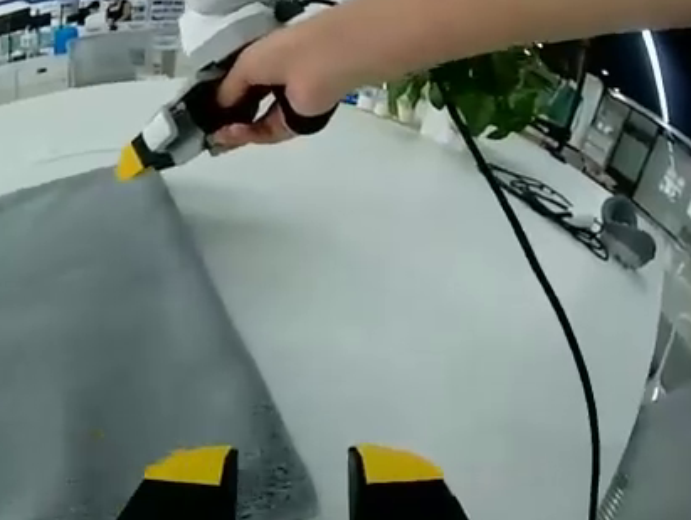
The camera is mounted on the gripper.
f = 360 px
the spot at (175, 288) depth value:
21 centimetres
the towel @ (17, 349) vs the green plant @ (488, 88) nearer:
the towel
the spot at (355, 418) vs the white desk @ (404, 281) nearer:
the spot at (355, 418)
est. distance the spot at (560, 130) to the towel @ (17, 349):
222 centimetres
camera depth of the spot at (560, 130):
165 centimetres
